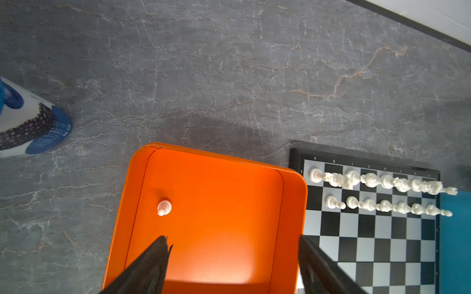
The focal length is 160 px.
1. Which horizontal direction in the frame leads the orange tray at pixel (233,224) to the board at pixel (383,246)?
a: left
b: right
b: right
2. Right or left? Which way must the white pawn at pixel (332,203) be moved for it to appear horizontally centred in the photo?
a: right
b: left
b: left
